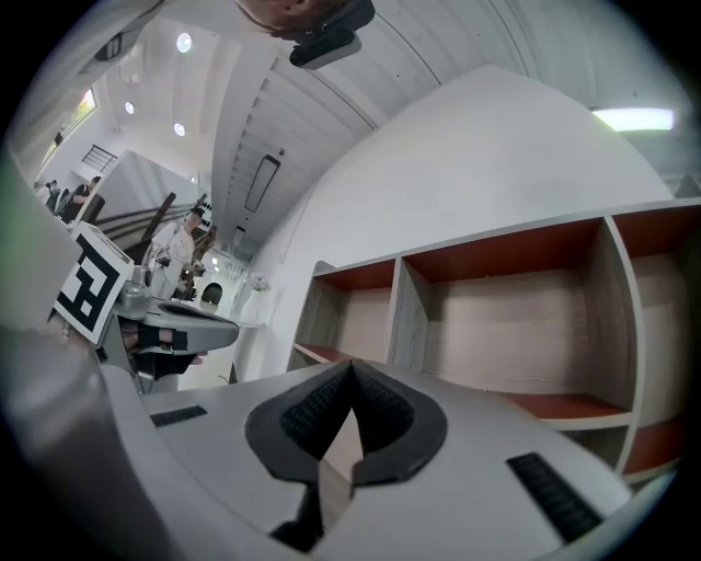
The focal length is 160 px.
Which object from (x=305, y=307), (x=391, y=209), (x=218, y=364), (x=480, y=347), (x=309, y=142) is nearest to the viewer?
(x=480, y=347)

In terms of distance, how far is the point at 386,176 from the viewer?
2.320 feet

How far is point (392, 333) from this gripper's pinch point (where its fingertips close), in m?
0.146

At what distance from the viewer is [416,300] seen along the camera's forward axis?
29.6 cm

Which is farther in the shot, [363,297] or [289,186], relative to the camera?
[289,186]

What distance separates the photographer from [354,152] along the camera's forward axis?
4.329 feet

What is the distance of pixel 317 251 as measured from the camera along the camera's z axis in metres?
0.920

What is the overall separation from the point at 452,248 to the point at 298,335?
0.436 metres

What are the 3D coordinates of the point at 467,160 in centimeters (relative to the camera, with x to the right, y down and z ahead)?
(36.1, -37.7, 39.2)

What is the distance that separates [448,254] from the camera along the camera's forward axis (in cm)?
24.3

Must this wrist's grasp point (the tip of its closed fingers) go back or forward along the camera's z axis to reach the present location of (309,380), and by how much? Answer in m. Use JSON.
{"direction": "back", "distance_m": 0.030}

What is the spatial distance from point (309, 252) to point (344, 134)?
1.430m

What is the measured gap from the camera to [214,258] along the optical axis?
3.921 m

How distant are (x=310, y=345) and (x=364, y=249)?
0.377m

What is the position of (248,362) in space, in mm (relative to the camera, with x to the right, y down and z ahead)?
(-878, 693, 1168)

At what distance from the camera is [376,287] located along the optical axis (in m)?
0.466

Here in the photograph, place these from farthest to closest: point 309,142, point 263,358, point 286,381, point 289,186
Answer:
point 289,186
point 309,142
point 263,358
point 286,381

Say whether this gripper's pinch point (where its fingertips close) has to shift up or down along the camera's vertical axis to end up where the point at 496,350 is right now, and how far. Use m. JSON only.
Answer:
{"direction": "down", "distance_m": 0.067}

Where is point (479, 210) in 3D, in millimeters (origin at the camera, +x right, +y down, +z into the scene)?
(306, -166, 325)

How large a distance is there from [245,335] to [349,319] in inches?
62.61

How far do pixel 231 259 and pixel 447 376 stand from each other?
5102 mm

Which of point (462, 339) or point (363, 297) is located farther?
point (363, 297)

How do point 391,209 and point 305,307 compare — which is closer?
point 305,307

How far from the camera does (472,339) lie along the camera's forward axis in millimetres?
253

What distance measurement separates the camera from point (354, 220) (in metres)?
0.747

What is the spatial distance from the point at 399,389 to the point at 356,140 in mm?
2071

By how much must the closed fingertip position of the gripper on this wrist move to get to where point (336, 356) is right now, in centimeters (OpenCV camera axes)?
(-3.2, 13.6, 27.5)
